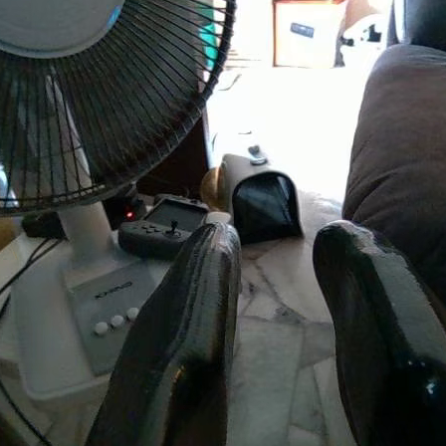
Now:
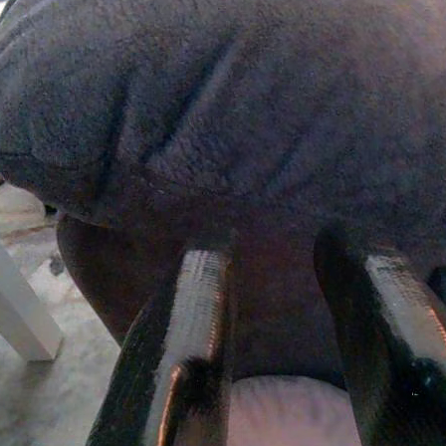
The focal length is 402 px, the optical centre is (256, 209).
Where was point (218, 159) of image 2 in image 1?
out of view
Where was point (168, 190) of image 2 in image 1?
[442, 279]
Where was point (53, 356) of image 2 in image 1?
[236, 357]
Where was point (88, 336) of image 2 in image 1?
[261, 349]
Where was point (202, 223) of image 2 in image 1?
out of view
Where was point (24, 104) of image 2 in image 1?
[393, 235]
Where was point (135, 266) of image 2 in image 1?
hidden
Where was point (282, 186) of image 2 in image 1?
out of view
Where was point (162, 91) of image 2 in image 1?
out of view
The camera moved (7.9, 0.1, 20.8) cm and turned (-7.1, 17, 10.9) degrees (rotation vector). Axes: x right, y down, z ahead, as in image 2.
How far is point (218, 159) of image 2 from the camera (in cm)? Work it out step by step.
Same point in image 1: out of view, so can't triangulate
Depth: about 12.3 cm
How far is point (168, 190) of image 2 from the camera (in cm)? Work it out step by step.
Same point in image 1: (442, 279)
Lens distortion: small
With the camera's turn undone = (442, 279) rotated by (7.1, -17, -10.9) degrees = (315, 202)
Shift in x = 315 - 168 = 147 px
Pixels from centre = 315 - 256 = 59 px
Depth = (focal length * move right - pixels from centre * move ahead) / shift = (402 * 7.9 - 59 * 20.8) / 147 = (3175.8 - 1227.2) / 147 = 1948.6 / 147 = 13.3 cm
